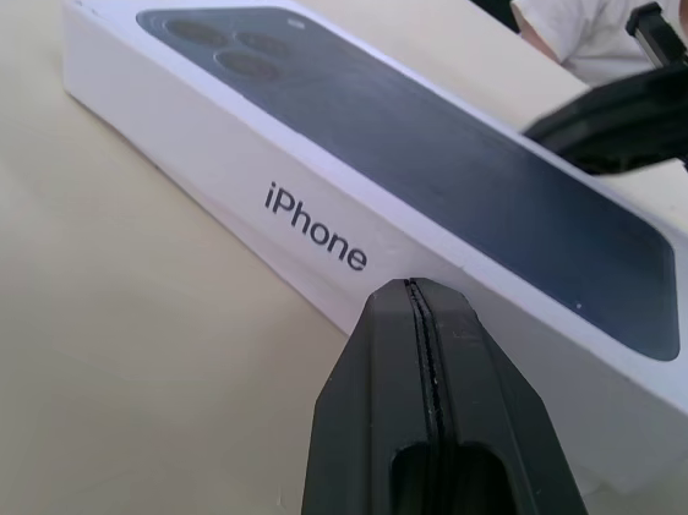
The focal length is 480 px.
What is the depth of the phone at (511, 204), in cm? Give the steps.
True size ≈ 16.9 cm
Opposite edges: (209, 8), (677, 311)
Size in the image = √((677 - 209)² + (311 - 8)²) = 558 px
Depth = focal length · true size / size in the image = 480 · 16.9 / 558 = 14.5 cm
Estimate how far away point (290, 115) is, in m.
0.120
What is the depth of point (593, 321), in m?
0.098
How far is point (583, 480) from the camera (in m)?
0.104
